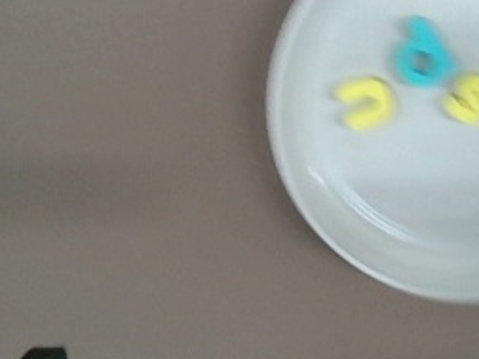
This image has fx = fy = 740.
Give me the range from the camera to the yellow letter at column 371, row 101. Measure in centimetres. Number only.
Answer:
36
